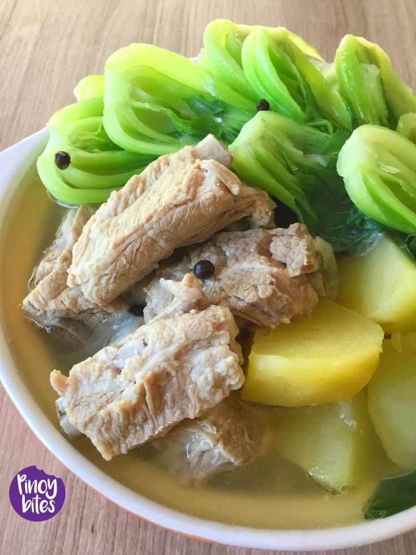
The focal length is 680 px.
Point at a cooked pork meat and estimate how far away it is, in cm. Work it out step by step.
Position in the image: (161, 218)
Endpoints: (68, 279), (234, 174)
Apparent size = √((234 − 68)² + (279 − 174)²) = 196 px
Actual size ≈ 6.3 cm
Distance = focal length × actual size ÷ apparent size = 680 × 6.3 ÷ 196 = 21.9 cm
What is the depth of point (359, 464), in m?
0.210
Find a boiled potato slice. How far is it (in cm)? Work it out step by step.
Position in the image: (313, 358)
Endpoints: (242, 388), (382, 332)
Apparent size = √((382 − 242)² + (388 − 332)²) = 151 px
Actual size ≈ 4.6 cm
Distance = focal length × actual size ÷ apparent size = 680 × 4.6 ÷ 151 = 20.7 cm
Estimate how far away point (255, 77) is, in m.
0.243
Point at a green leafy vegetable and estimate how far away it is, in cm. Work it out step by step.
Position in the image: (167, 102)
Endpoints: (104, 88), (248, 119)
Apparent size = √((248 − 104)² + (119 − 88)²) = 147 px
Actual size ≈ 5.5 cm
Distance = focal length × actual size ÷ apparent size = 680 × 5.5 ÷ 147 = 25.4 cm
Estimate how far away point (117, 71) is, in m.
0.253
